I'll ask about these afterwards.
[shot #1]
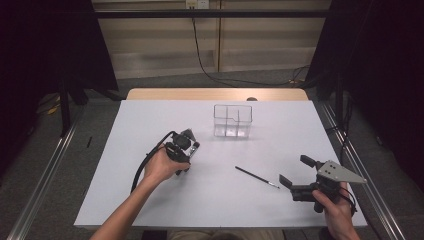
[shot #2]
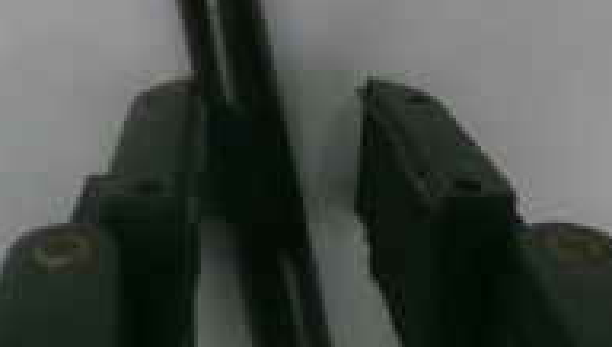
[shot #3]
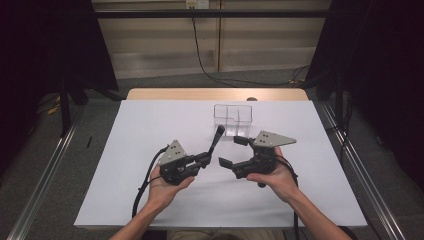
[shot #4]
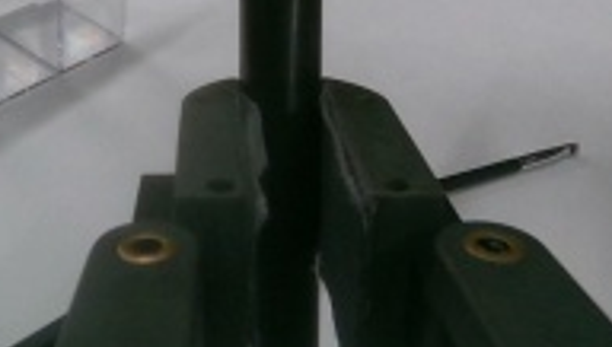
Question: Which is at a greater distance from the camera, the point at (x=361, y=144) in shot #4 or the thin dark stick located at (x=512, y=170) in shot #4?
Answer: thin dark stick located at (x=512, y=170) in shot #4

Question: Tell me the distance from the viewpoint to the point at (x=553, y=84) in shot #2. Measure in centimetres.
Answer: 11.4

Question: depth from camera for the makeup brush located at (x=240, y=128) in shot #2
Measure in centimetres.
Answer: 9.0

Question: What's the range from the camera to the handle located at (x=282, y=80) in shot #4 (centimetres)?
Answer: 8.4

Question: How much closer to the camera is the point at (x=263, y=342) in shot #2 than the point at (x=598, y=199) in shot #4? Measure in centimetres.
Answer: 20.3

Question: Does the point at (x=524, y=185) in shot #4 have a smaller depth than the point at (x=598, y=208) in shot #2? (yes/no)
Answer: no

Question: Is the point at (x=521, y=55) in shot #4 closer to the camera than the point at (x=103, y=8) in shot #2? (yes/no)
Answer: no

